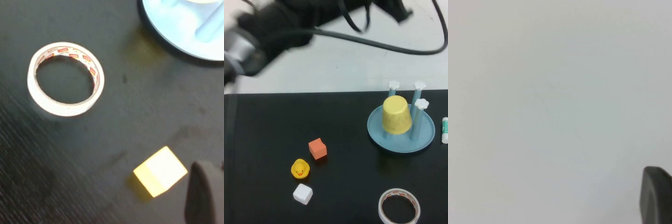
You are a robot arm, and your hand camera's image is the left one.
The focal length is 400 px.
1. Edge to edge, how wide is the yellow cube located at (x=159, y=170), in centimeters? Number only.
4.7
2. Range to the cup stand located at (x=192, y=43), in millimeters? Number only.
566
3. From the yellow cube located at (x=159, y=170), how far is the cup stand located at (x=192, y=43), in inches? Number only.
8.8
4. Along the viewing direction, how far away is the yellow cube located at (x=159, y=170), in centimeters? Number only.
42.3
